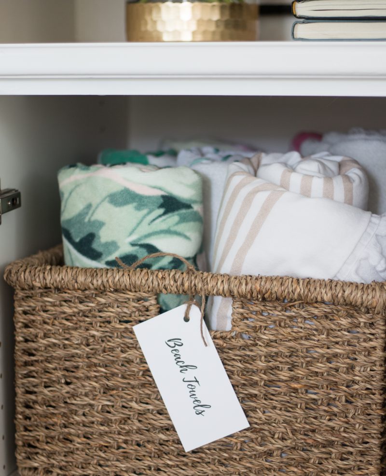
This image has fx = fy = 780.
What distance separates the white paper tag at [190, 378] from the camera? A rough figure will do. Depth: 59 centimetres.
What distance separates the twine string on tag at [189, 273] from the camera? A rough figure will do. Depth: 58 centimetres.
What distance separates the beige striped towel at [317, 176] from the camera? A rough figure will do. Depth: 60 centimetres.
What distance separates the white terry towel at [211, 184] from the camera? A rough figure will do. Depth: 67 centimetres.
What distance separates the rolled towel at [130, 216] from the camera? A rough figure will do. Depth: 61 centimetres.
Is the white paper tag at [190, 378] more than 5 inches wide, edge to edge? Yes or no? No.
